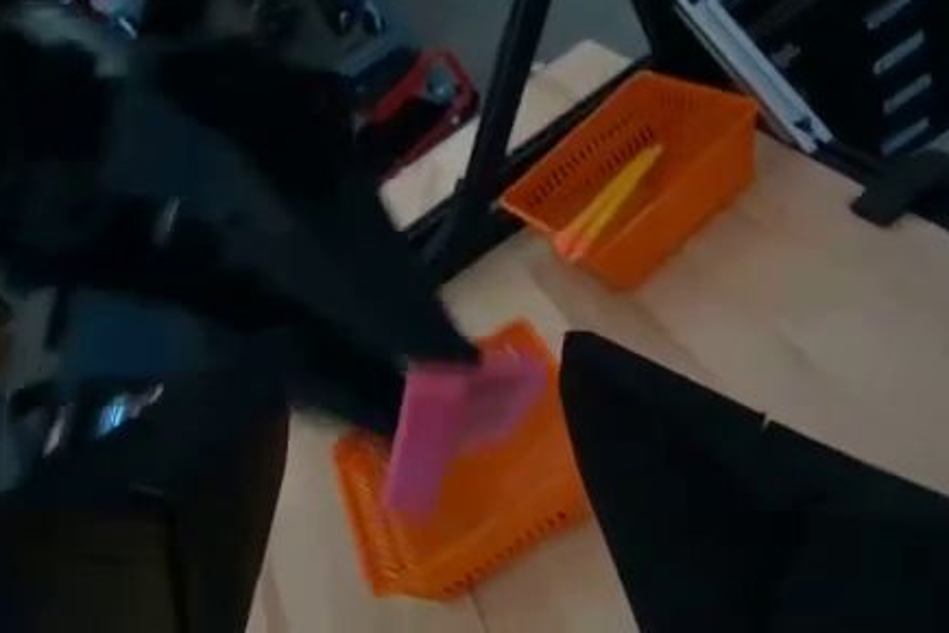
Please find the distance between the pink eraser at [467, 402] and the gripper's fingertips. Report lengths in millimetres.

7

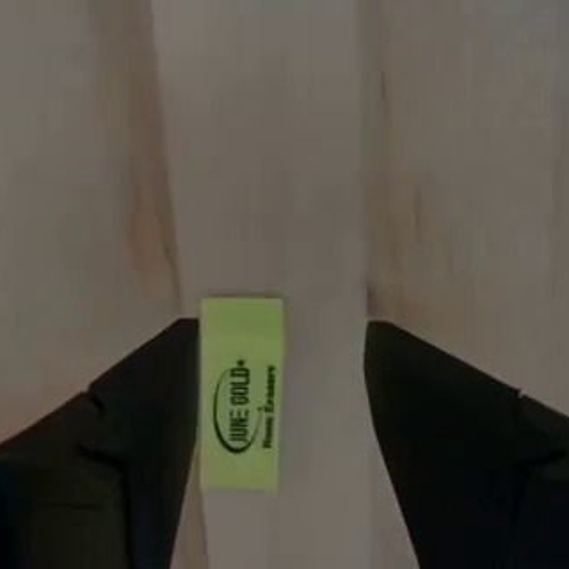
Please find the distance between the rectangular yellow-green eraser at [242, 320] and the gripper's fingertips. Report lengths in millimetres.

37

